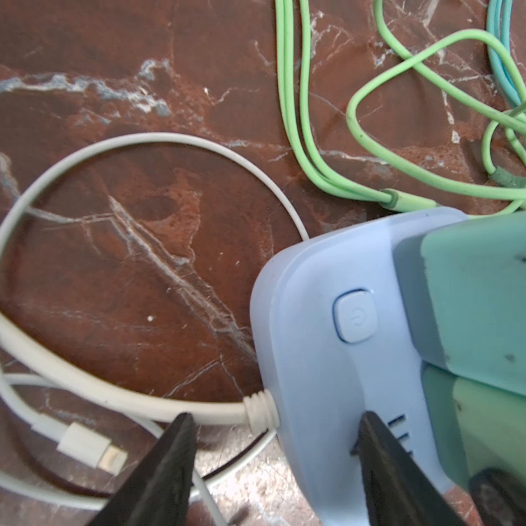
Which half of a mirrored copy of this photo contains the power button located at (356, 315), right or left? Left
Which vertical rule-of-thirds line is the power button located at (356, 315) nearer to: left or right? Right
